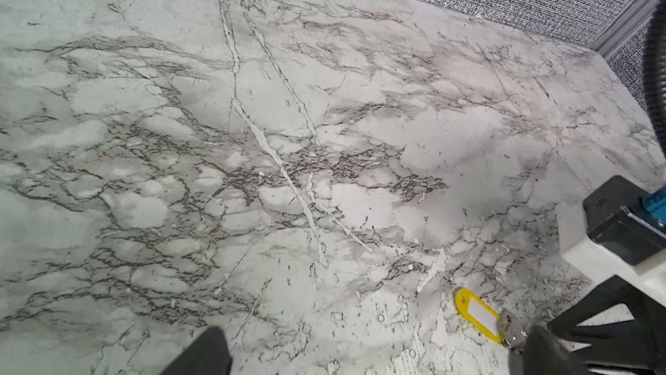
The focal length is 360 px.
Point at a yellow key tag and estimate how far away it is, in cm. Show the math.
Pixel: (472, 308)
Edge pixels: (456, 294), (498, 330)
Span in pixels = sqrt((498 - 456)^2 + (330 - 294)^2) = 55 px
Actual span ≈ 4.3 cm
Distance = focal length * actual span / span in pixels = 360 * 4.3 / 55 = 28.1 cm
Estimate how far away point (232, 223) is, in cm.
25.0
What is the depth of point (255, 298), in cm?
22.9
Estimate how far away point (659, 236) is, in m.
0.171
